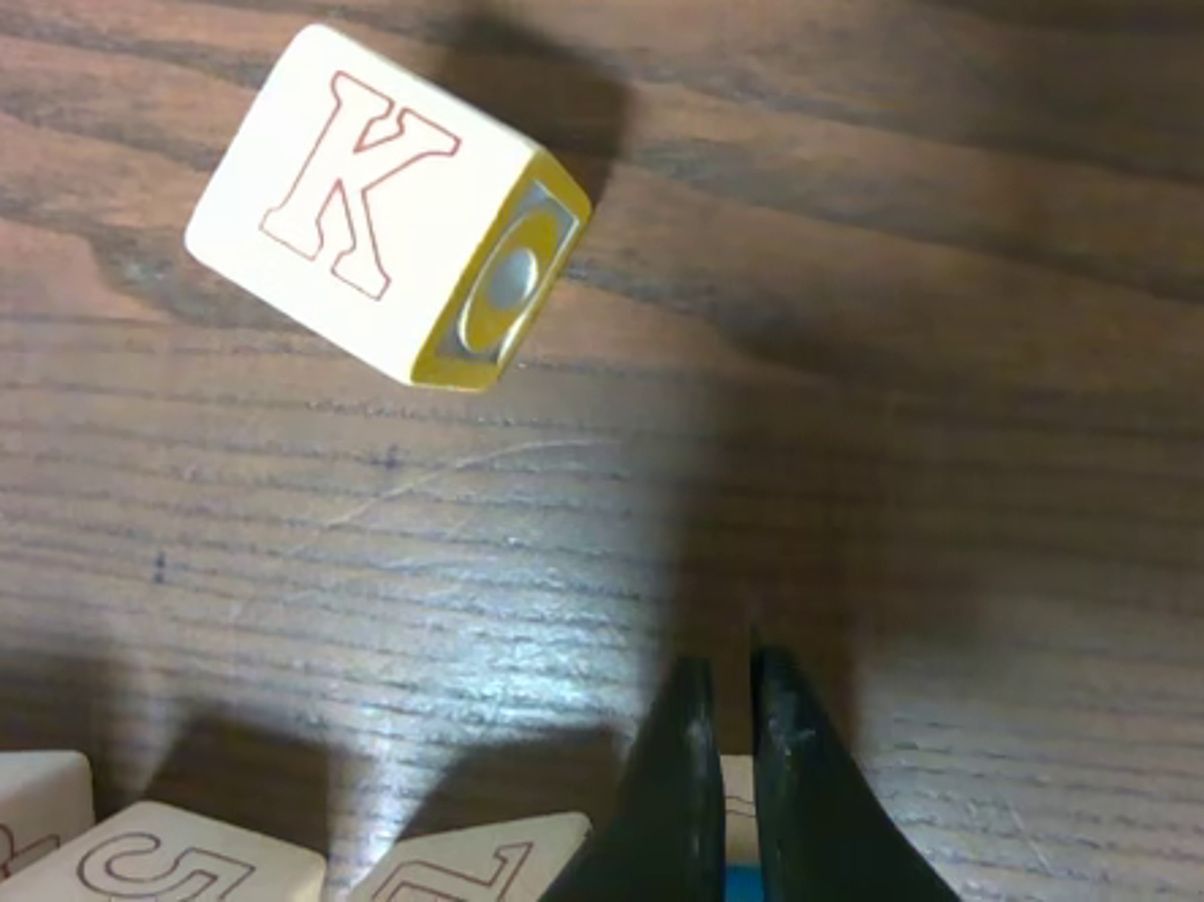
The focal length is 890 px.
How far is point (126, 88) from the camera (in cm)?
12.8
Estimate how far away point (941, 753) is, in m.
0.12
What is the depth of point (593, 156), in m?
0.12
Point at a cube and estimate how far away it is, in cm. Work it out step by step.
Position in the image: (390, 213)
Endpoints: (236, 132), (543, 303)
Apparent size = sqrt((543 - 236)^2 + (303 - 132)^2) = 351 px
Physical size ≈ 4.0 cm
Depth = focal length * physical size / apparent size = 890 * 4.0 / 351 = 10.1 cm
